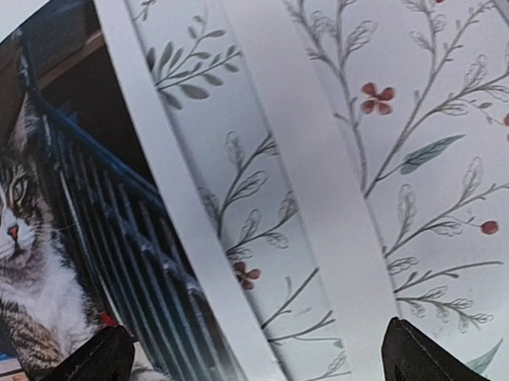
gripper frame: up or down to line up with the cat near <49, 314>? down
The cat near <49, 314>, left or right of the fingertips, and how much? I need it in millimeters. left: 113 mm
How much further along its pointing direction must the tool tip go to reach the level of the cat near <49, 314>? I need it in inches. 1.7 in
